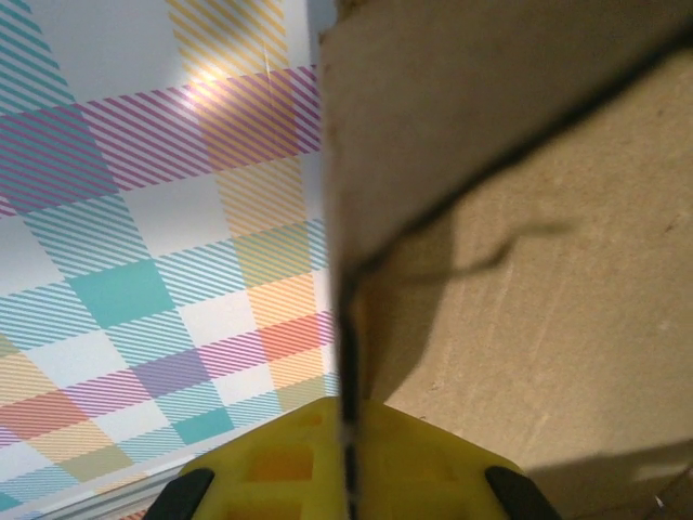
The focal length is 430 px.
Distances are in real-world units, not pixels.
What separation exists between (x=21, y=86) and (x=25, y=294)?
8.74 inches

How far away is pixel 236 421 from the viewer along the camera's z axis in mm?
756

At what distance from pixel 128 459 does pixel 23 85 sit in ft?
2.07

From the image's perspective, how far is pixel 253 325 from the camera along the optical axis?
1.950 ft

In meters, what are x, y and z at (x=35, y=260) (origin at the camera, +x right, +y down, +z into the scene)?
(-0.302, -0.001, 0.415)

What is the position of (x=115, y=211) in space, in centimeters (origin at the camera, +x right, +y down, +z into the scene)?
(-21.9, -4.8, 41.0)

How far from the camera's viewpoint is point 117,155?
37.5 cm

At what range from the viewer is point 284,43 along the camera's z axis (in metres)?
0.36

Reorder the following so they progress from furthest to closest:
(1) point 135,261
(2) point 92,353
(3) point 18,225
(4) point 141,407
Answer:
(4) point 141,407, (2) point 92,353, (1) point 135,261, (3) point 18,225

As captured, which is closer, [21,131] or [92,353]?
[21,131]

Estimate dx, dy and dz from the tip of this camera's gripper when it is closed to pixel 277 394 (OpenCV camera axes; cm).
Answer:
(-11.3, 19.7, 64.8)

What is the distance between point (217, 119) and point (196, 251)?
158mm

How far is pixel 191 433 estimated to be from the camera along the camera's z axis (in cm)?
73.0

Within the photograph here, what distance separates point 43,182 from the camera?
0.37 meters

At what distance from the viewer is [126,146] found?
14.65 inches

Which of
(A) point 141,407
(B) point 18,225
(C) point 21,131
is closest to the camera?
(C) point 21,131

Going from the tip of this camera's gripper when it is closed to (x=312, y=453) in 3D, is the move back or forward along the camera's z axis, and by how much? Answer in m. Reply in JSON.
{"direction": "back", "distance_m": 0.019}

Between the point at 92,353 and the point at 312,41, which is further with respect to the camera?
the point at 92,353

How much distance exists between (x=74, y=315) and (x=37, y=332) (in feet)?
0.14

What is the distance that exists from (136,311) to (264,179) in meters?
0.23

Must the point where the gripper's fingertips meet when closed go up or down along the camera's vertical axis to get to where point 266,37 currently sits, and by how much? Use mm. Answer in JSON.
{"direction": "up", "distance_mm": 221}

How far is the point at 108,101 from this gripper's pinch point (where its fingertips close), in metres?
0.36

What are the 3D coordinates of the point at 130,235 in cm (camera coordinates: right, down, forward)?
(-21.6, -2.7, 43.3)

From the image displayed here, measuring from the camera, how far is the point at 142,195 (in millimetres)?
408

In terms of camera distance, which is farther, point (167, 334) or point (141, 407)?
point (141, 407)

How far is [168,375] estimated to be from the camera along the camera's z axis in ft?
1.98

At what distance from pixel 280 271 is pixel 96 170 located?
0.24 metres
